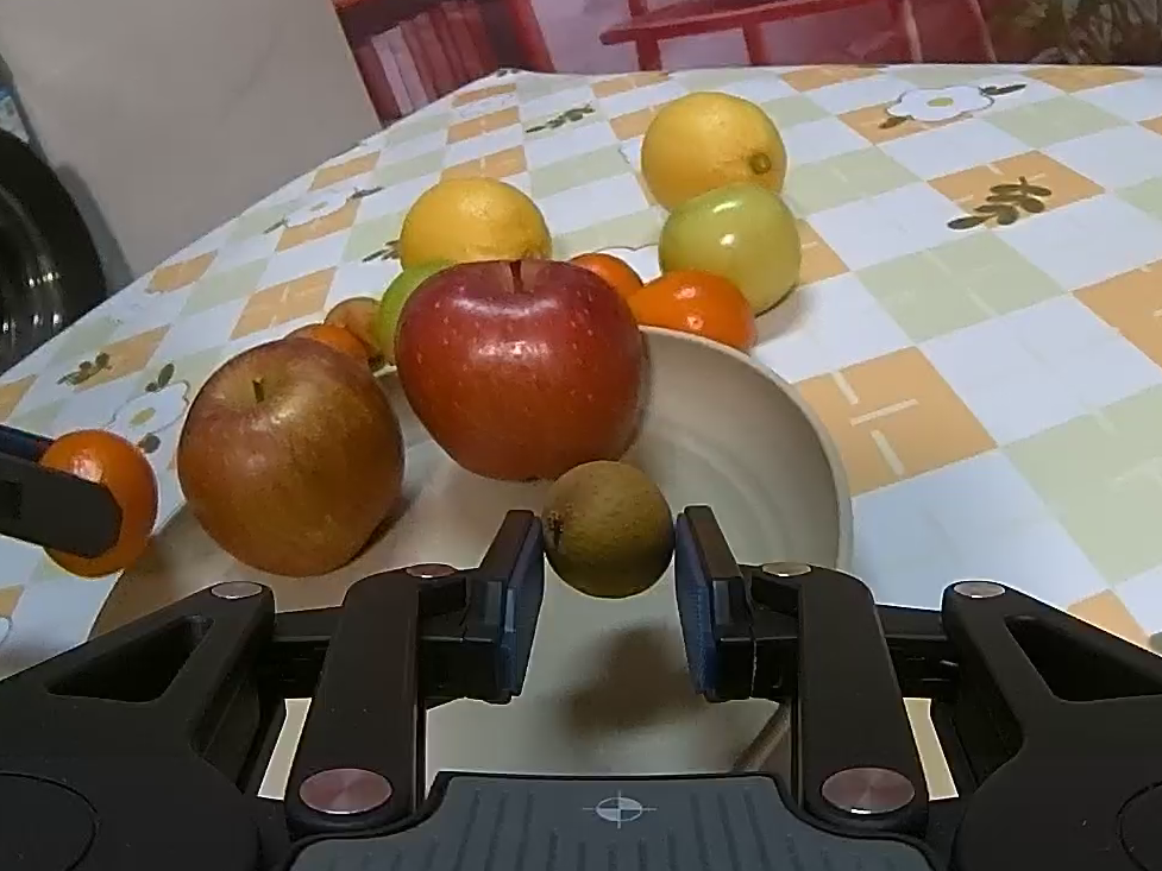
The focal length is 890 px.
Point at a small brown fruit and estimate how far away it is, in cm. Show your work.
Pixel: (607, 526)
Edges: (607, 461), (607, 598)
Size in the image = 598 - 461 = 137 px
Real size ≈ 2.3 cm
Distance = focal length × real size / size in the image = 890 × 2.3 / 137 = 14.9 cm
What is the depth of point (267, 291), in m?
0.472
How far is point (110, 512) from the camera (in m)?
0.189
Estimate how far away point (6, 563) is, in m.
0.303
